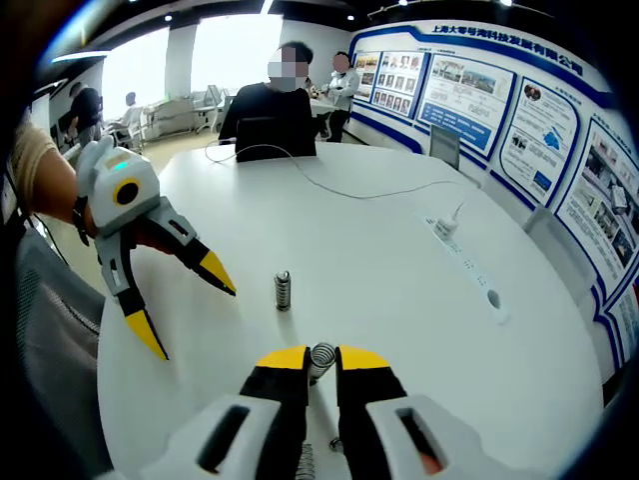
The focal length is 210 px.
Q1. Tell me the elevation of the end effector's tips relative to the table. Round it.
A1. About 8 centimeters.

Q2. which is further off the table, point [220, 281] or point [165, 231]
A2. Point [165, 231].

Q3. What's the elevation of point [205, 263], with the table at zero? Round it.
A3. About 6 centimeters.

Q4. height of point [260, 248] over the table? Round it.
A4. About 0 centimeters.

